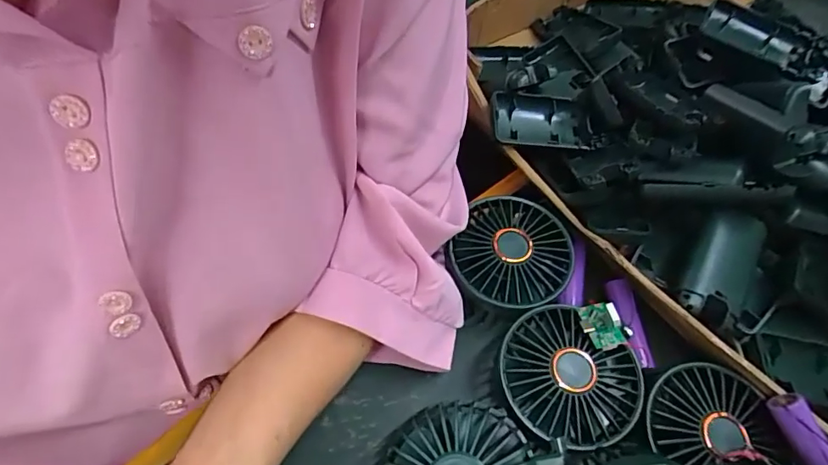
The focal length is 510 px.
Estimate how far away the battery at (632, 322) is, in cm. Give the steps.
Opposite edges: (613, 279), (654, 367)
Physical span ≈ 6.9 cm
Span in pixels = √((654 − 613)² + (367 − 279)²) = 97 px
Depth = focal length × physical span ÷ span in pixels = 510 × 6.9 ÷ 97 = 36.3 cm
